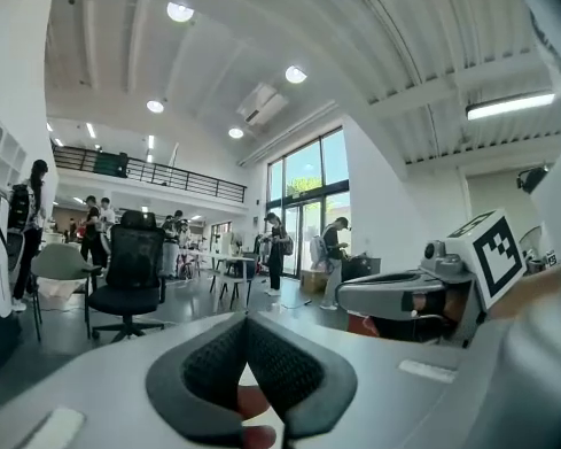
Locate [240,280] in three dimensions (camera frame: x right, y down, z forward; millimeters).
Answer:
(-537, 780, 2267)

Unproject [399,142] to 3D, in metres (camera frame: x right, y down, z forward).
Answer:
(1.893, -1.245, 2.387)

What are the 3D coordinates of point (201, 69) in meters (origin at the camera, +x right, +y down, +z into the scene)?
(-2.030, -4.460, 3.606)

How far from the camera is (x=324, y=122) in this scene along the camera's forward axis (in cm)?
461.9

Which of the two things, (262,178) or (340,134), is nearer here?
(340,134)

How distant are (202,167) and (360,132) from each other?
17.536ft

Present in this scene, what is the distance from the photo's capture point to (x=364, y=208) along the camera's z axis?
12.150 ft

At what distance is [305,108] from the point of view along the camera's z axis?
15.441 feet

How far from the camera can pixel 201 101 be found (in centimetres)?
470.6

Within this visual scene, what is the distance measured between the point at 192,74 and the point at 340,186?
5305 mm

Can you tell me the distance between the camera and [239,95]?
4.659 metres

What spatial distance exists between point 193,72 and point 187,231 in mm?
4623

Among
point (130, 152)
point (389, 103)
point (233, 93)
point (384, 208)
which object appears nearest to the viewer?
point (389, 103)

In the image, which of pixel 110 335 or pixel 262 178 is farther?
pixel 262 178

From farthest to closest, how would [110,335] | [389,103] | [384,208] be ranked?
[384,208] > [389,103] > [110,335]

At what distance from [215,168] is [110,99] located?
4.646 meters

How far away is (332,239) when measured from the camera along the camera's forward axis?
108.29 inches

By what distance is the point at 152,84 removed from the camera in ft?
11.906

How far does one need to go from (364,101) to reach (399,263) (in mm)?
2850

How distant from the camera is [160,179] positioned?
16.274ft

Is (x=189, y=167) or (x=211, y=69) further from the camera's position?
(x=189, y=167)

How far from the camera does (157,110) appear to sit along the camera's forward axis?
12.046ft

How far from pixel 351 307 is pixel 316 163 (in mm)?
5494
